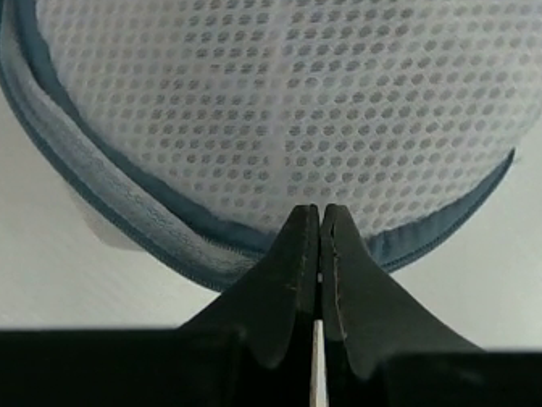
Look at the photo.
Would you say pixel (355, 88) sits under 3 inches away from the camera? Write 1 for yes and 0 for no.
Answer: 0
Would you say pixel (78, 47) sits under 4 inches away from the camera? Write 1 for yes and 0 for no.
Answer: 0
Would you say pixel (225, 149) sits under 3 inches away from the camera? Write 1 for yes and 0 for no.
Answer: 0
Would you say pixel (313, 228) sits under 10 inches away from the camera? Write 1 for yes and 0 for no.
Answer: 1
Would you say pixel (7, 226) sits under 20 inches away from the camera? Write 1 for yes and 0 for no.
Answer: 1
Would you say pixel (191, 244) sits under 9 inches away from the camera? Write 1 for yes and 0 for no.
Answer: 1
